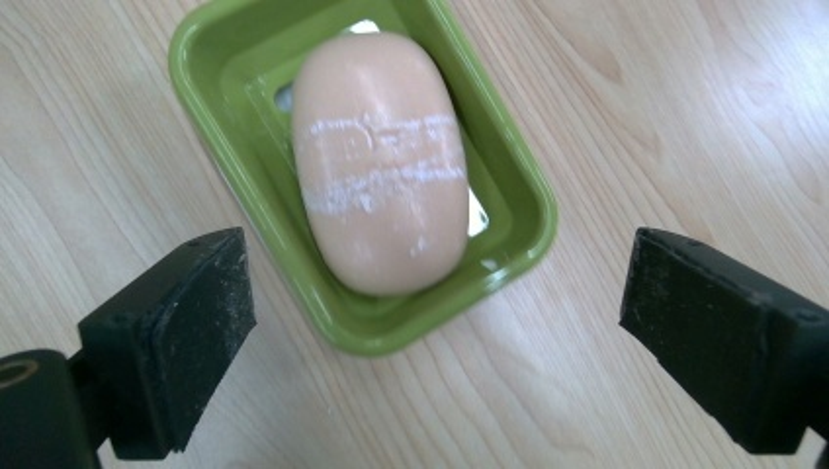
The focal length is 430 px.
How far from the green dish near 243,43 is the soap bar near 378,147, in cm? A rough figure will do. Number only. 7
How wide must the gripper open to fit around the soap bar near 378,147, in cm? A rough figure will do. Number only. 5
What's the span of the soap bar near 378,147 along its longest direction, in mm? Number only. 84
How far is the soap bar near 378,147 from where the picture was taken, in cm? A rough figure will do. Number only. 13
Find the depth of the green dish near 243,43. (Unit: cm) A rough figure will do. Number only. 15
